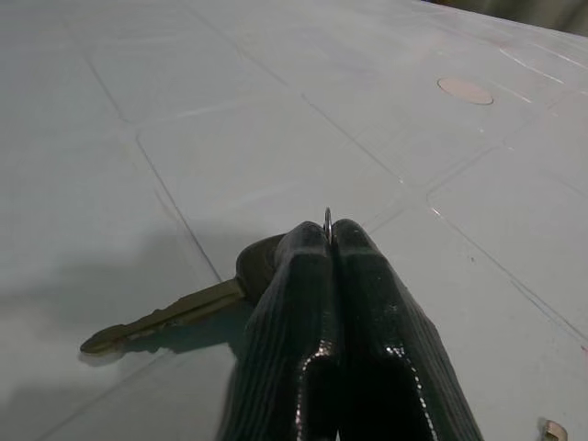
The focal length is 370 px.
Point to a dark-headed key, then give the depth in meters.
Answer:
(174, 313), 0.108 meters

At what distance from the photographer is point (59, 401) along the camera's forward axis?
0.09 m

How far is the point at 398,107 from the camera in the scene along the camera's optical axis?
258 millimetres

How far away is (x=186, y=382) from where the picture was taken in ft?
0.32

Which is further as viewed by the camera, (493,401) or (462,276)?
(462,276)

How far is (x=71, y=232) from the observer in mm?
130

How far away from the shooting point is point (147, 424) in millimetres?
90

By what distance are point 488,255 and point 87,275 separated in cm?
15.2

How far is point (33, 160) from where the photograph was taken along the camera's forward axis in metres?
0.16

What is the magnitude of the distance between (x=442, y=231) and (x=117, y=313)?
0.429 feet

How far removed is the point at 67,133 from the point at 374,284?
6.59 inches

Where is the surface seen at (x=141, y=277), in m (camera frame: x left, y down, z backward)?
(0.049, 0.021, -0.120)

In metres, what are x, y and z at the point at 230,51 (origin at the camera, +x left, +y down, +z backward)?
(0.049, -0.123, -0.287)

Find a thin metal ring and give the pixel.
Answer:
(328, 220)

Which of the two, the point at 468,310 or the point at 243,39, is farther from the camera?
the point at 243,39

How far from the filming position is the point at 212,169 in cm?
17.1

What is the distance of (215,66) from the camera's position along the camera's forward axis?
10.26 inches

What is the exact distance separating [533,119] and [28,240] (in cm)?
32.1

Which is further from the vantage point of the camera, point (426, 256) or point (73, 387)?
point (426, 256)

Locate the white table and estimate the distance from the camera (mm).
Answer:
(231, 110), 215 mm
